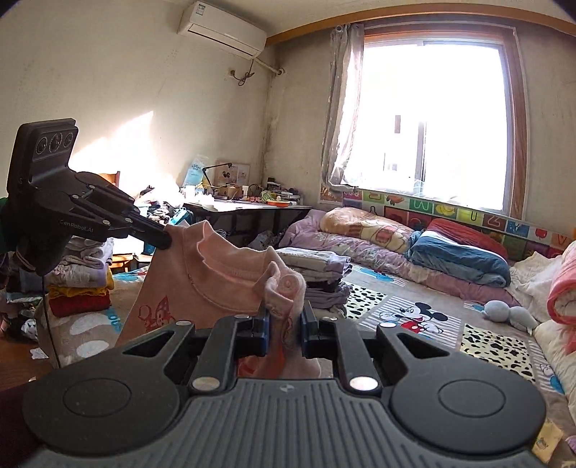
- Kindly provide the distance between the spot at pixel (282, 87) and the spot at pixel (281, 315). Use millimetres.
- About 2709 millimetres.
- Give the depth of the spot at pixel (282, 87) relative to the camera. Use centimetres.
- Looks like 232.5 centimetres.
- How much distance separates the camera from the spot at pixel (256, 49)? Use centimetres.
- Its depth is about 197.0 centimetres.
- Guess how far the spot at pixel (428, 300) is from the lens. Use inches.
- Around 37.9 inches.
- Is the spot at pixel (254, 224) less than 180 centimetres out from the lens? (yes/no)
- No.
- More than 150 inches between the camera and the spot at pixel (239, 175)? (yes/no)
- No.
